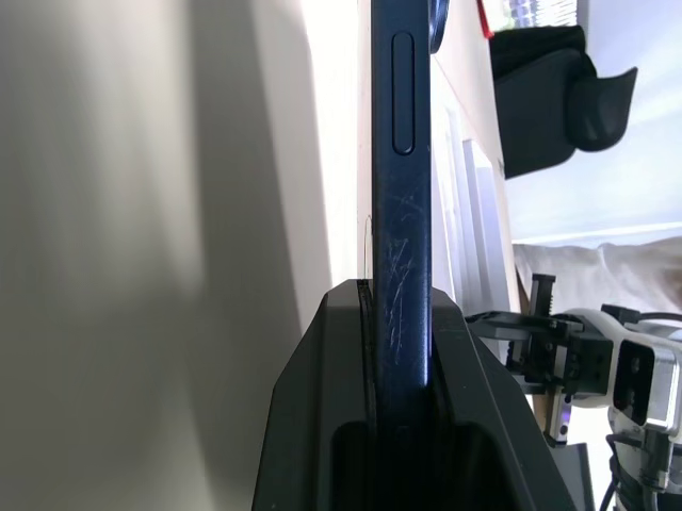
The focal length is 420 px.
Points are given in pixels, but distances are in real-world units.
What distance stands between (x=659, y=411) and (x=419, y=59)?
10.44 inches

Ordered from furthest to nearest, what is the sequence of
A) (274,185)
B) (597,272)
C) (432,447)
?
(597,272) > (274,185) > (432,447)

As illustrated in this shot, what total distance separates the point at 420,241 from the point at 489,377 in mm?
24

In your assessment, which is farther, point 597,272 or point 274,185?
point 597,272

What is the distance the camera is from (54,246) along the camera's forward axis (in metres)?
0.070

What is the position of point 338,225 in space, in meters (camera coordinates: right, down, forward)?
(-0.001, -0.012, 0.154)

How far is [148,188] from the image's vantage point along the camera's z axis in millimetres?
85

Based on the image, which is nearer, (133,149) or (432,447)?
(432,447)

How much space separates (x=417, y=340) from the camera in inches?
2.45

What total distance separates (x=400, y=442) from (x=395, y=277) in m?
0.025

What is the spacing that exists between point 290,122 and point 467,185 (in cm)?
23.5

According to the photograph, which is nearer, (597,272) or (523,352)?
(523,352)

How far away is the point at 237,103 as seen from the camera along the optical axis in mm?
112

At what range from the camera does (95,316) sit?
73 millimetres

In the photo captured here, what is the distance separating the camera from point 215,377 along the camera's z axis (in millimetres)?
93

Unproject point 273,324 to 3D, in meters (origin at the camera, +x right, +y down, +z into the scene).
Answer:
(-0.019, 0.018, 0.114)

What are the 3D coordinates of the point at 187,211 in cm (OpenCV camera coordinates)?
(-3.4, -1.0, 9.3)

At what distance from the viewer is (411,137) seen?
66 mm

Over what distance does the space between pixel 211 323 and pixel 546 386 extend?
248 millimetres

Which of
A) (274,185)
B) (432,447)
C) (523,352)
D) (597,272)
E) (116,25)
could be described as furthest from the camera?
(597,272)

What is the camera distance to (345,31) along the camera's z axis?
0.176 meters

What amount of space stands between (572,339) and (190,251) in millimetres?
250

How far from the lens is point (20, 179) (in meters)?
0.066
